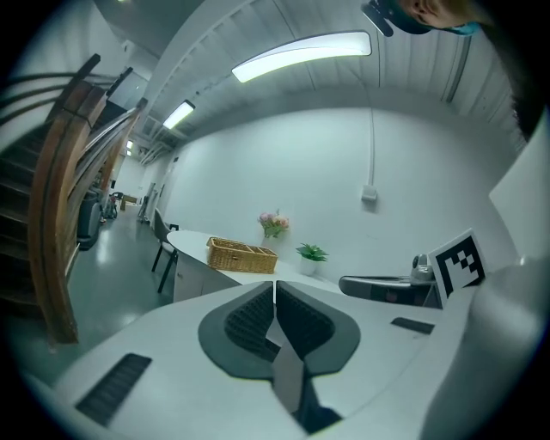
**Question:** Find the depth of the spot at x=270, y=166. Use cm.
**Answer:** The depth is 118.3 centimetres.

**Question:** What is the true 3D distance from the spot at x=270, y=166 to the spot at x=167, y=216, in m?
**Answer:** Approximately 2.358 metres.

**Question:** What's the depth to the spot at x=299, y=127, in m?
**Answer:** 1.140 metres, roughly.

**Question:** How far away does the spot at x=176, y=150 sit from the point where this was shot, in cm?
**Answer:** I'd estimate 295.5 centimetres.

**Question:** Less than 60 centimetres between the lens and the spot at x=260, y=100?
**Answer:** no

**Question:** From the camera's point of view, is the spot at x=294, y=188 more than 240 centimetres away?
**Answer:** no

